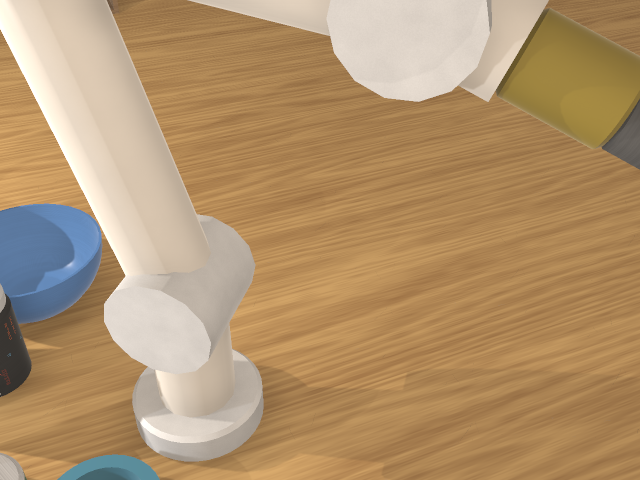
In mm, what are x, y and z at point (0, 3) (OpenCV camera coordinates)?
(-205, -151, 462)

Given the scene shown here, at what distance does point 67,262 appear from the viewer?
34.84 inches

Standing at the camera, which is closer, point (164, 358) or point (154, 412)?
point (164, 358)

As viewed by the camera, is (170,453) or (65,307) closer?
(170,453)

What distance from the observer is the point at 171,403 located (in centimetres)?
66.4

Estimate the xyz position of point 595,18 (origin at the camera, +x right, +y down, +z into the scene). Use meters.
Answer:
(0.610, -0.491, 1.599)

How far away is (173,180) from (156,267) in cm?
7.0

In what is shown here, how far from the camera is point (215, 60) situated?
1.413m

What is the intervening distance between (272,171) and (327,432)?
0.487m

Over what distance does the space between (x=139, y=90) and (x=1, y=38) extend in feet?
3.801

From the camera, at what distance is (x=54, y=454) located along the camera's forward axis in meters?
0.678

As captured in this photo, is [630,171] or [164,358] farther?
[630,171]

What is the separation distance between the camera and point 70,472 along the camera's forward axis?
63.4cm

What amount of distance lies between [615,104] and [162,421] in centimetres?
47.1

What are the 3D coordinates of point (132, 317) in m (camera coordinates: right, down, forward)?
(-0.151, 0.063, 0.583)

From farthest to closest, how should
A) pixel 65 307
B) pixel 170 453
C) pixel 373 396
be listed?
pixel 65 307
pixel 373 396
pixel 170 453

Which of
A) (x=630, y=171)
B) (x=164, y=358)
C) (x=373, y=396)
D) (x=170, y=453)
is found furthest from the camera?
(x=630, y=171)

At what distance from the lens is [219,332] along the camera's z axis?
594 mm

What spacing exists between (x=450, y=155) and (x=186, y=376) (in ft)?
2.076

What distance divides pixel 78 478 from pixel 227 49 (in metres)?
1.018

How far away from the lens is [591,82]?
1.366ft

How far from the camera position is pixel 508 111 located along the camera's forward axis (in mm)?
1240

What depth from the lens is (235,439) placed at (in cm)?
67.0
